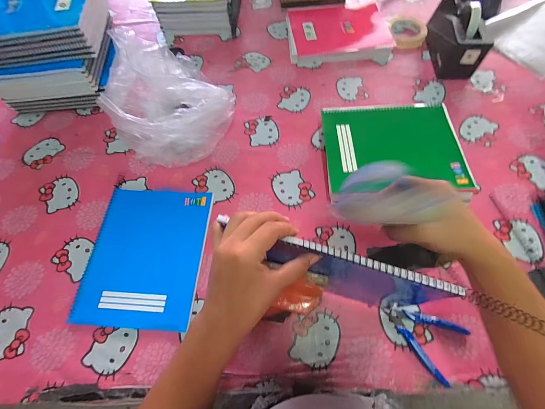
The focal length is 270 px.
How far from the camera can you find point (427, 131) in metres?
0.53

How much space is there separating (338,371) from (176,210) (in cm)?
38.5

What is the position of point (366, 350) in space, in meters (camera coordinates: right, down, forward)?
(0.141, 0.220, 0.412)

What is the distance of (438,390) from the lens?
0.39m

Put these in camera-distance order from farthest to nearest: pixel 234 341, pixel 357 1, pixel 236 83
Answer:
pixel 357 1, pixel 236 83, pixel 234 341

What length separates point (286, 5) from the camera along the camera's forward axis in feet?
2.75

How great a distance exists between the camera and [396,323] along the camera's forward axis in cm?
42.5

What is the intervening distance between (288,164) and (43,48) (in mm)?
646

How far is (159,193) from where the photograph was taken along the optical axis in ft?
1.83

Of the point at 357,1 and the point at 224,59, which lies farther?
the point at 357,1

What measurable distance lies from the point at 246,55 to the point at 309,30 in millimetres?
182

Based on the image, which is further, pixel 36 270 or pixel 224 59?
pixel 224 59

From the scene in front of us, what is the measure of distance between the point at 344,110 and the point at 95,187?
53.7 cm

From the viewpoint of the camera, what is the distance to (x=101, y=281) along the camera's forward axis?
18.63 inches

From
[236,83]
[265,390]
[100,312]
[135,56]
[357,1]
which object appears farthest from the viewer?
[357,1]

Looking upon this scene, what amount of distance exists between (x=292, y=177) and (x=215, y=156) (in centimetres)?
17.5

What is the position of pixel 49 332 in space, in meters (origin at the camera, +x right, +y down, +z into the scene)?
(-0.360, 0.207, 0.441)

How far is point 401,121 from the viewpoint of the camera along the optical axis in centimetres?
53.6

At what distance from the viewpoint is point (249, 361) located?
414 millimetres

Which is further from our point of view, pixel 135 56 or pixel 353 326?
pixel 135 56

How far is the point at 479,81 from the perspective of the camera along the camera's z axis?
65.7 centimetres

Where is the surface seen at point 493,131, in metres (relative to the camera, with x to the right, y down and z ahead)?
(0.477, -0.158, 0.590)

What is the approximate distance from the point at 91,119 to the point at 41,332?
1.546ft
